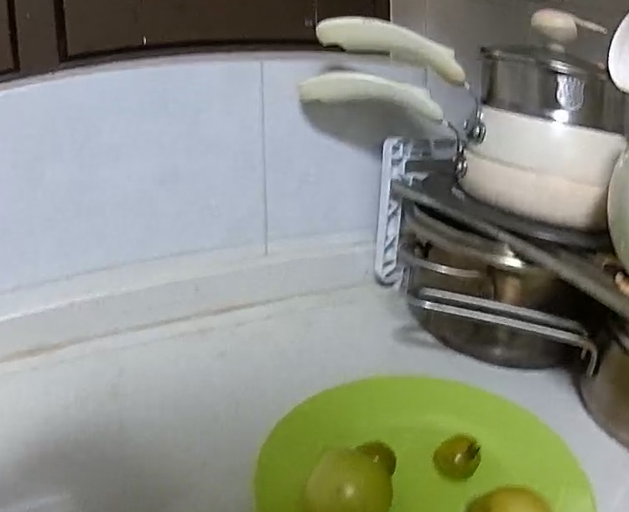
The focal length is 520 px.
Along the optical axis, pixel (242,13) is offset behind pixel (108,393) by 11.7 centimetres.
The green plate @ (568,470) sits 29.7 centimetres from the camera.
For pixel (522,292) versus pixel (49,420), closer to the camera is pixel (49,420).
The distance from the camera to pixel (122,15) is 44.4 centimetres.
